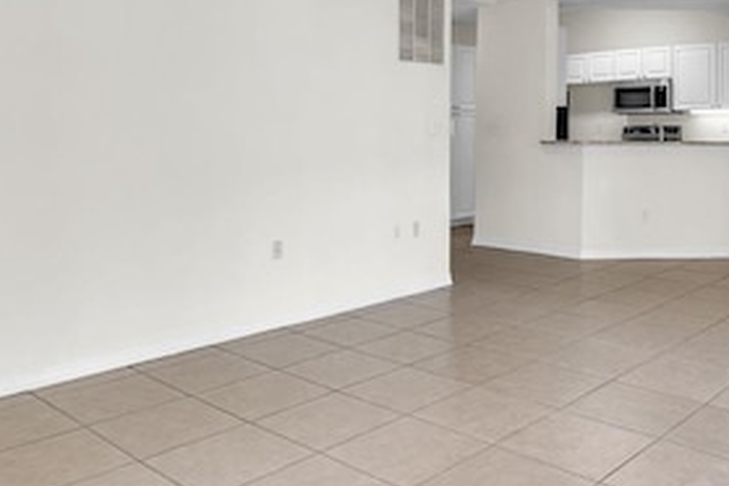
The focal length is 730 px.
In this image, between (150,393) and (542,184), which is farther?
(542,184)

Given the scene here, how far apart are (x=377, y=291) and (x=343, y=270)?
342 mm

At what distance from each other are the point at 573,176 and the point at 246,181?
3298 mm

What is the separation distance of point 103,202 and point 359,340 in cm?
151

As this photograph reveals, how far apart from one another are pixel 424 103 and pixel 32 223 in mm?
2592

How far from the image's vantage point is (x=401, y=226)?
514 centimetres

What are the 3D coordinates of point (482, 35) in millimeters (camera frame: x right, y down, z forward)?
(1156, -2024, 6824)

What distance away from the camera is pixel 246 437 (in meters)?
3.09

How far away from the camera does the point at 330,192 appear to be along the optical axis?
467 centimetres

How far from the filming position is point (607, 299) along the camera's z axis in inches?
195

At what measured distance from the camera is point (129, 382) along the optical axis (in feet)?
12.3

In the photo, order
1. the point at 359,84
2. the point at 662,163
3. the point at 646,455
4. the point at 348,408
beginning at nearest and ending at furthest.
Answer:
the point at 646,455 < the point at 348,408 < the point at 359,84 < the point at 662,163

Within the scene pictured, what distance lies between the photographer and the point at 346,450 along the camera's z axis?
2909mm

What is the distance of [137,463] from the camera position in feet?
9.57

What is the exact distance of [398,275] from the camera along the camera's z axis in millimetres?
5181

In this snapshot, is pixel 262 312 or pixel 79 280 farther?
pixel 262 312

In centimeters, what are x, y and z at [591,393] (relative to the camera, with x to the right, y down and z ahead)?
(104, 67, 333)

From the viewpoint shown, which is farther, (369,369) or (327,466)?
(369,369)

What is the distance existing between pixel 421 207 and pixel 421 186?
15 centimetres

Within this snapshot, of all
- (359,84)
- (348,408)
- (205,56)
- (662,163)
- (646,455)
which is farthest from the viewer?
(662,163)

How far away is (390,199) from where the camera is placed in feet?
16.5

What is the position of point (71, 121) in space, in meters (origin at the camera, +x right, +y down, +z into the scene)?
(-1.33, -0.59, 3.60)

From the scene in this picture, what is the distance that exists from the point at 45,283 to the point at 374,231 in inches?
79.7
